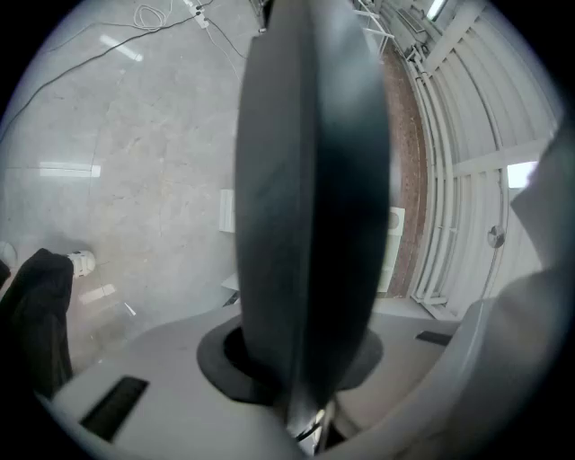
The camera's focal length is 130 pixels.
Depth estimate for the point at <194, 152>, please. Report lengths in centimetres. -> Estimated at 77.8 cm.
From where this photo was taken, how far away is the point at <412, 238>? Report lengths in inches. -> 58.6 in, roughly.
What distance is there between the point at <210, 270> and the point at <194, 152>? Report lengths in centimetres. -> Best guess: 100.1 cm.
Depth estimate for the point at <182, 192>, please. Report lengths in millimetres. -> I'd estimate 757 mm.
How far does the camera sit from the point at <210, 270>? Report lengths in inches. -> About 44.3 in.
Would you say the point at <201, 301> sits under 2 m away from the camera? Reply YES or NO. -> YES
